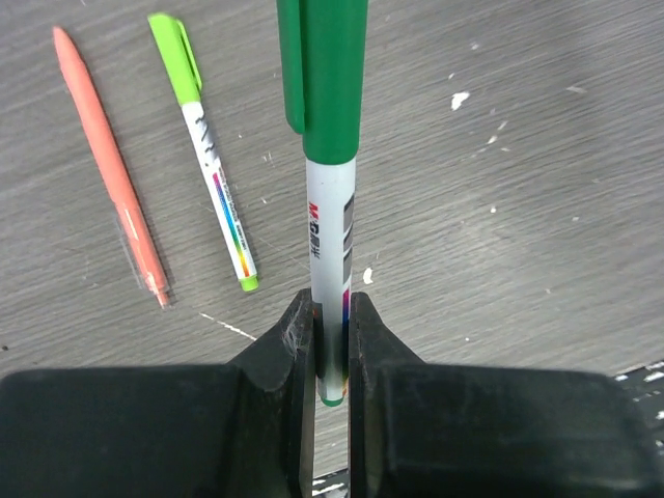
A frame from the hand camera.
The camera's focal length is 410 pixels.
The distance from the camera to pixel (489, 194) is 23cm.
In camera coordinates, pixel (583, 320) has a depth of 24cm.
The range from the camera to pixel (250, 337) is 23cm.
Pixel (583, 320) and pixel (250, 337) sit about 20cm from each other.
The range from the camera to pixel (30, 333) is 22cm.
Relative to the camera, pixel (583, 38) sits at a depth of 21cm.
